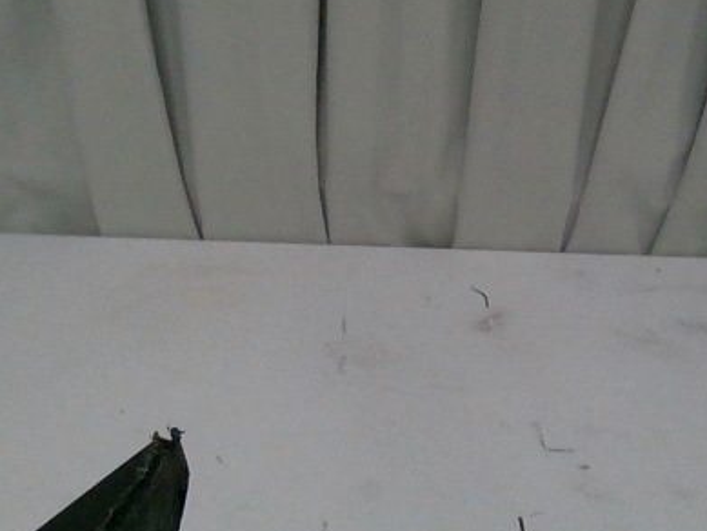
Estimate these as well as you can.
Of the point at (473, 460) and the point at (406, 339), which one is farther from the camera?
Answer:
point at (406, 339)
Is the point at (4, 380) at a shallower depth than the point at (164, 295)?
Answer:
yes
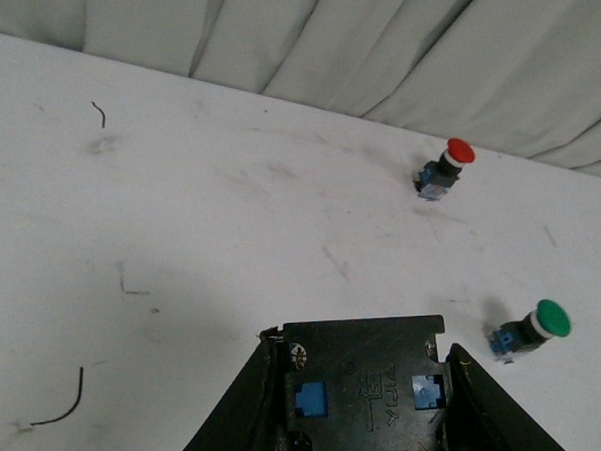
Of the point at (435, 424) and the point at (459, 160), which one is farther from the camera?
Answer:
point at (459, 160)
Is the point at (213, 60) at a shallower depth than the point at (497, 157)?
Answer:
yes
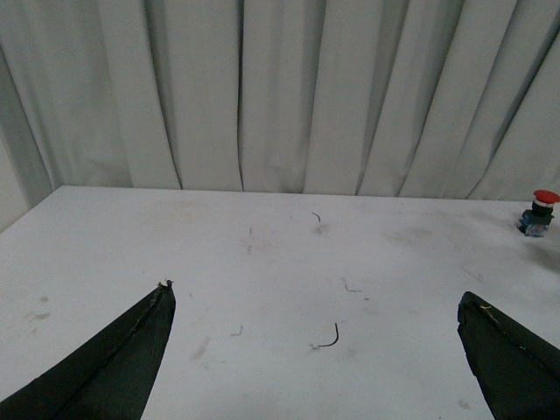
Of the point at (112, 234) and the point at (511, 192), which one is farther from the camera?
Answer:
point at (511, 192)
